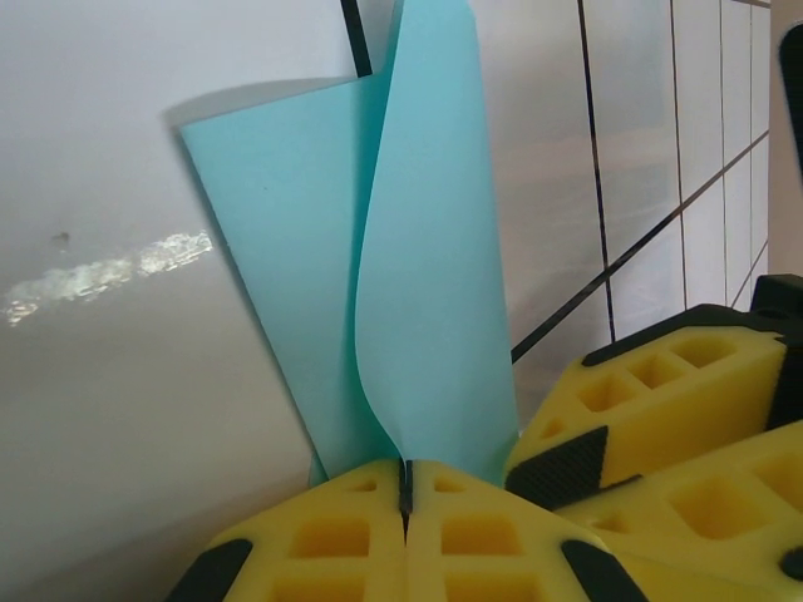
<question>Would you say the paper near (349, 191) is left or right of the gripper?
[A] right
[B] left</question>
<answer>[B] left</answer>
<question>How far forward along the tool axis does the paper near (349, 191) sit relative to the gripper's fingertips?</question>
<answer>1.8 centimetres</answer>
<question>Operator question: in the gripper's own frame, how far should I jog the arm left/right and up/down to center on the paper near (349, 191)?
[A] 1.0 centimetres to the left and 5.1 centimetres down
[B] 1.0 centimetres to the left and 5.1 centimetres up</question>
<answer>[B] 1.0 centimetres to the left and 5.1 centimetres up</answer>
